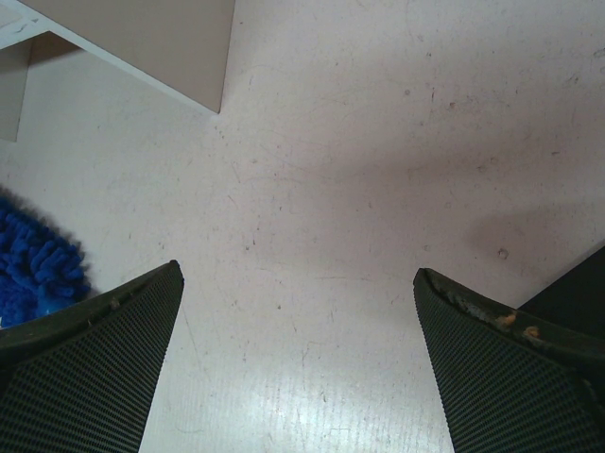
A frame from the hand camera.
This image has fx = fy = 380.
With the gripper as reference, the blue duster at (43,282) sits to the left.
The forward offset of the blue duster at (43,282) from the gripper's fingertips along the tool axis is 8 cm.
